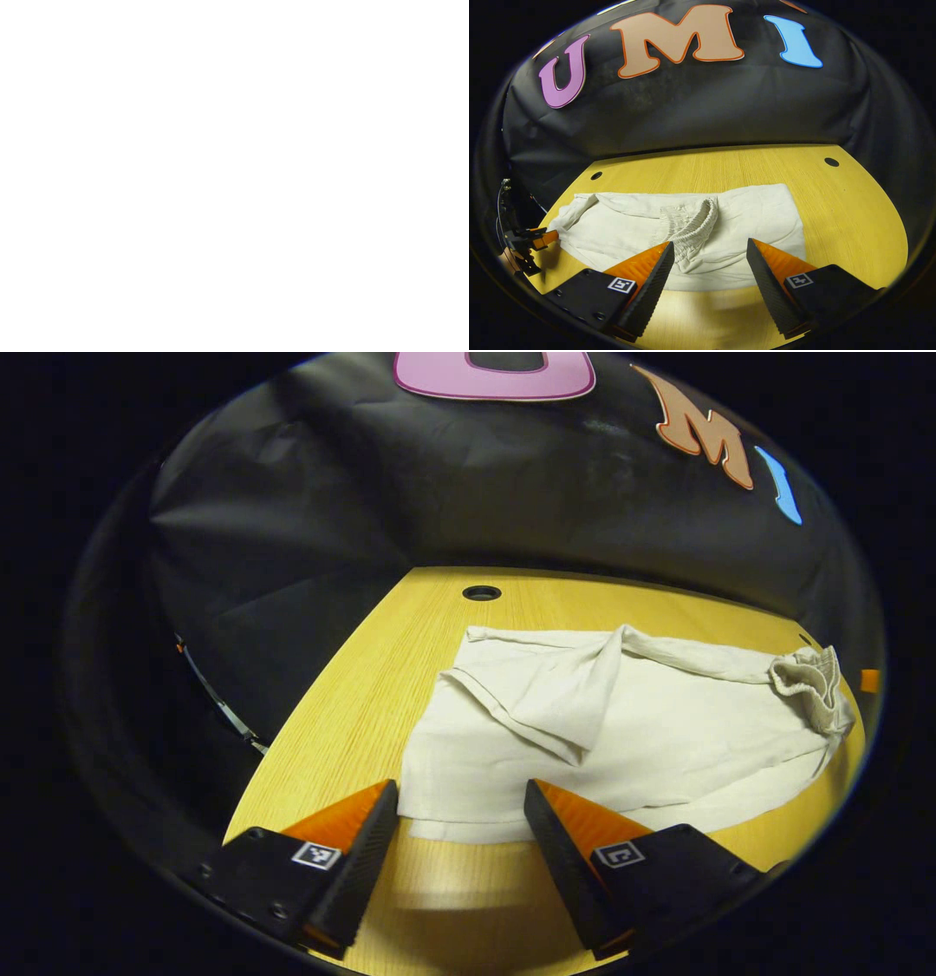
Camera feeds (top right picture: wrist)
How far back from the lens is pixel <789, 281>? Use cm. 6 cm
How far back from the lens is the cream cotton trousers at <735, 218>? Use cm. 26 cm
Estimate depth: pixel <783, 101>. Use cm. 41 cm
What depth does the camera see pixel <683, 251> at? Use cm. 21 cm
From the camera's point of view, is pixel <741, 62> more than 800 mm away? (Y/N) N
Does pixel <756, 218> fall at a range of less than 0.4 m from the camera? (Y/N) Y
